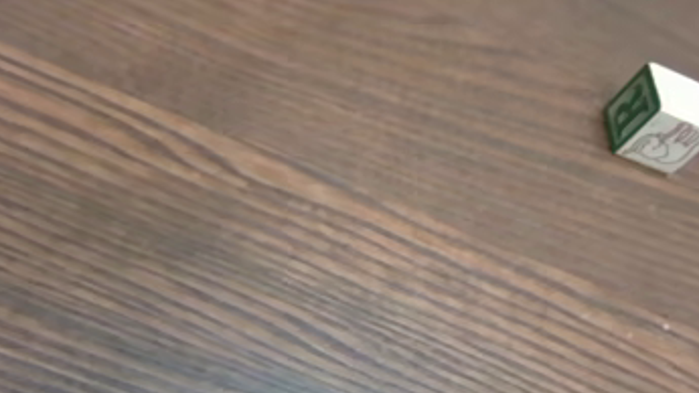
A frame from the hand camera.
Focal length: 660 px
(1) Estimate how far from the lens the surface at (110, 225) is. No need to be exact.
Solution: The surface at (110, 225) sits about 17 centimeters away.
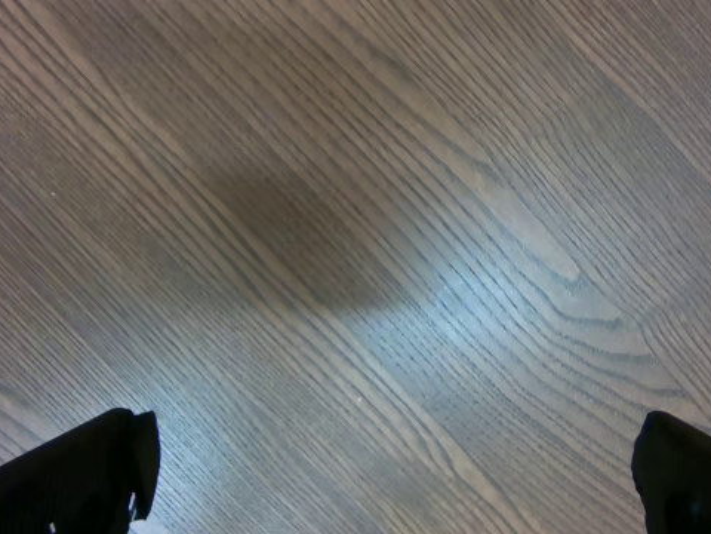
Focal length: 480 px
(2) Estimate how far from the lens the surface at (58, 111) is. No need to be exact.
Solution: The surface at (58, 111) sits about 26 centimeters away.
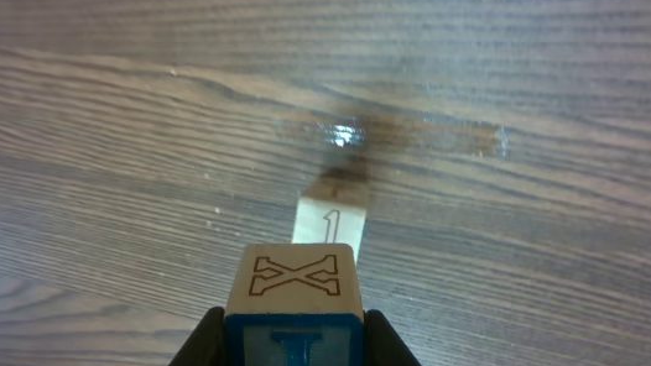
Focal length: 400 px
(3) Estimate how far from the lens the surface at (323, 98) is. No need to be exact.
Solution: The surface at (323, 98) sits about 23 centimeters away.
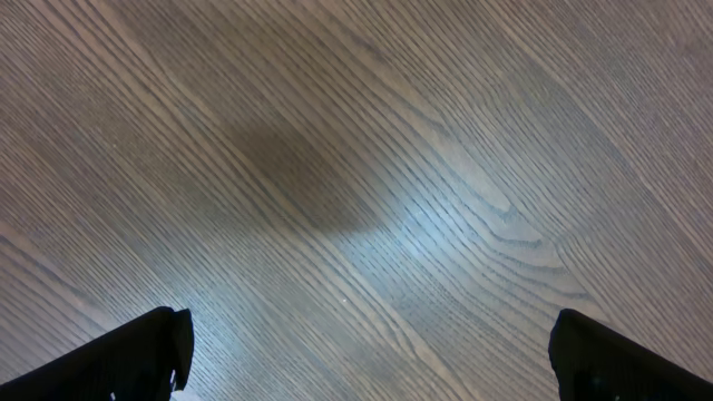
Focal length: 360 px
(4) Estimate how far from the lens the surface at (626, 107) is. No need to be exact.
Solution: The surface at (626, 107) sits about 28 centimeters away.
